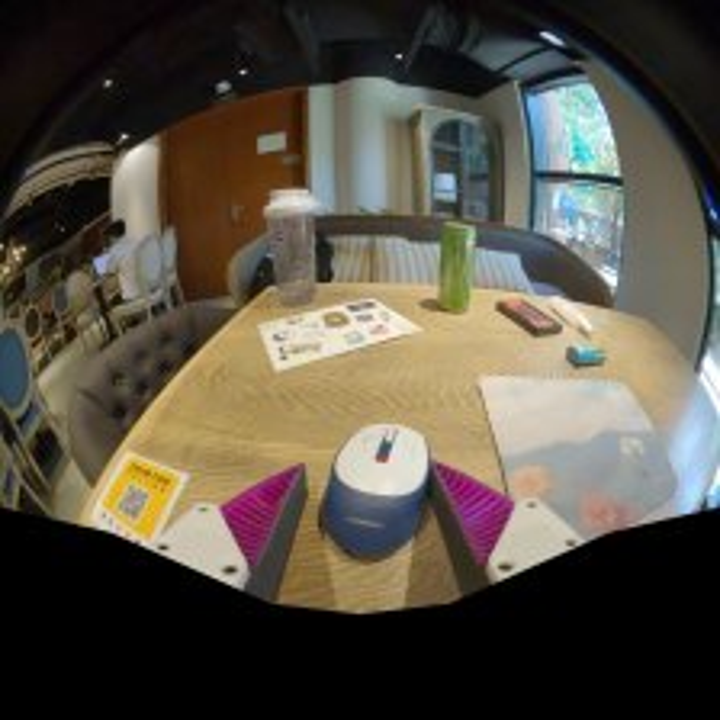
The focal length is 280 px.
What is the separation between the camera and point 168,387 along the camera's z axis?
12.06 inches

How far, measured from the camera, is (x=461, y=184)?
210.7 centimetres

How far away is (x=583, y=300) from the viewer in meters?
1.038

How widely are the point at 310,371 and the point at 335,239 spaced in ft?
4.169

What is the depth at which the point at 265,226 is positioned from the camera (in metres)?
2.711

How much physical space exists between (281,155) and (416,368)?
3.077 metres

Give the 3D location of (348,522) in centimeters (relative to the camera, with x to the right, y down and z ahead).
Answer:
(-0.7, 9.4, 14.2)

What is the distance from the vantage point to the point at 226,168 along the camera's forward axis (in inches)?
90.29

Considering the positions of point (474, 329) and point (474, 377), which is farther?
point (474, 329)

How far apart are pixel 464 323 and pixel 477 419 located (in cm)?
22.3

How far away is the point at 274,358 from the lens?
0.356 metres

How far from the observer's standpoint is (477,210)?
242.6 centimetres

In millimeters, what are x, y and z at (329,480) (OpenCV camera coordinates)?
(-20, 76, 165)

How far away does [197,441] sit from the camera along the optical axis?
0.230 m

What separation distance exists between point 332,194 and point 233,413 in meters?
2.853

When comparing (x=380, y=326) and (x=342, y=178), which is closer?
(x=380, y=326)

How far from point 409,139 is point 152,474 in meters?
3.109

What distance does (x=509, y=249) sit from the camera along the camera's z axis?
1.289 metres

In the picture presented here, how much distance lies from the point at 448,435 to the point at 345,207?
2.796 m

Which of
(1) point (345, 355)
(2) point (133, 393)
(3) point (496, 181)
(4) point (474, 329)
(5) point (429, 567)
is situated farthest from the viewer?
(3) point (496, 181)

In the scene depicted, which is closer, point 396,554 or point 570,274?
point 396,554

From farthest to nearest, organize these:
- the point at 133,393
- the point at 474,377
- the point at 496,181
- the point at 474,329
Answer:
the point at 496,181 > the point at 133,393 > the point at 474,329 > the point at 474,377

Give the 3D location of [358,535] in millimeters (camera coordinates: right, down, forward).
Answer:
(-1, 101, 139)
